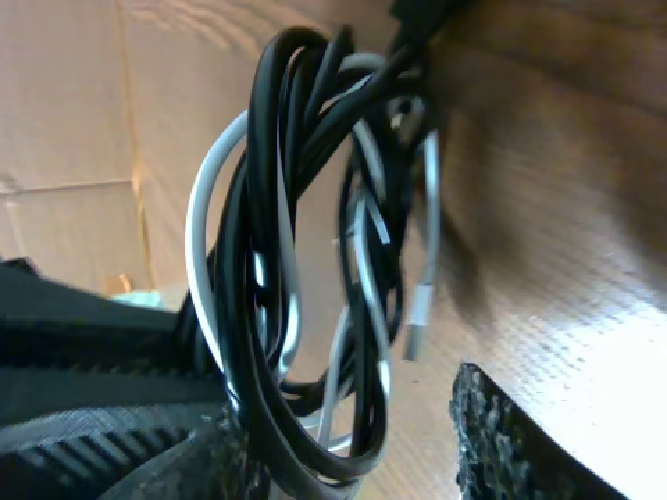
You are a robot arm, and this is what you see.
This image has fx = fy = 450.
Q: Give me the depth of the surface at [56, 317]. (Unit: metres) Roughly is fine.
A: 0.10 m
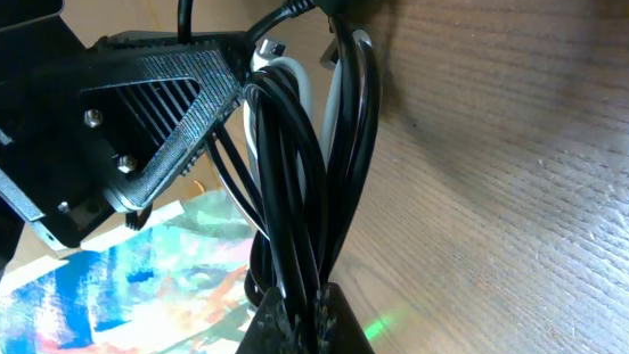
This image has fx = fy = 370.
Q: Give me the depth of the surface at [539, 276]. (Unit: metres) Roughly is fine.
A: 0.13 m
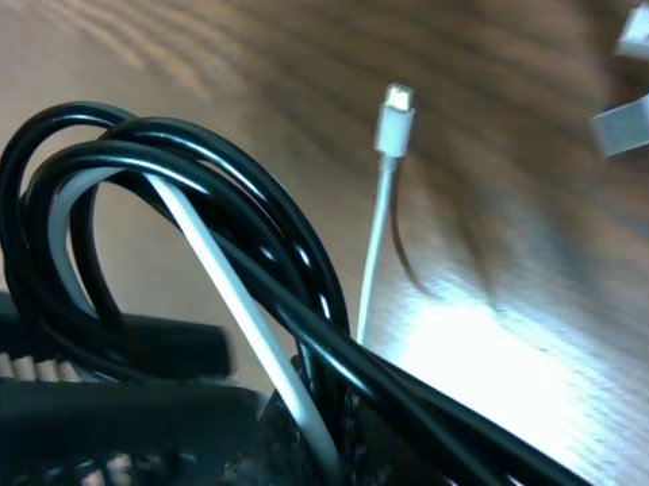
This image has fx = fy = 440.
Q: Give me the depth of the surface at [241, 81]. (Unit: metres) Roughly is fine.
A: 0.21 m
